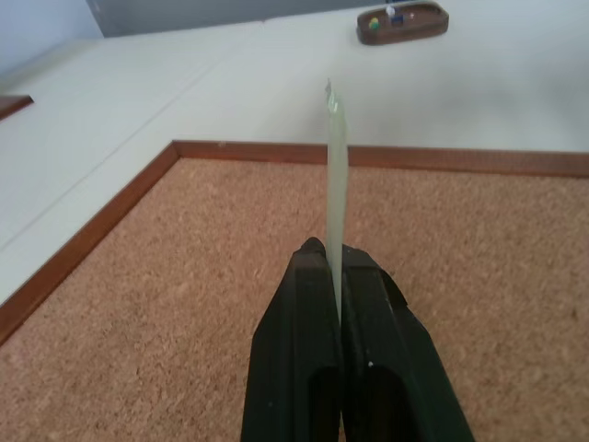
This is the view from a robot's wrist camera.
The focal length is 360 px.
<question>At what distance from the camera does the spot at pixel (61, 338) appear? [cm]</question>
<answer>14</answer>
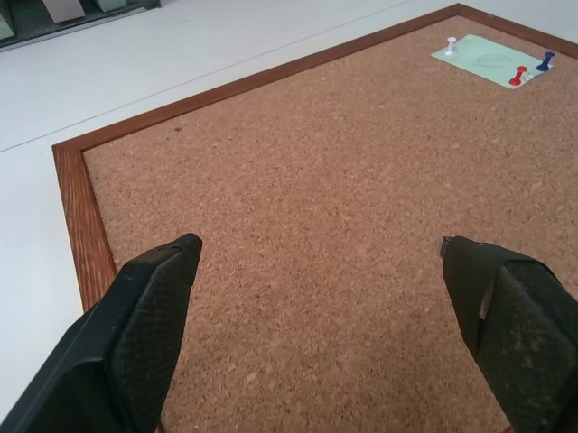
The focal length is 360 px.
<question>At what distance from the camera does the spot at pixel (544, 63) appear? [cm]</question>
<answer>26</answer>
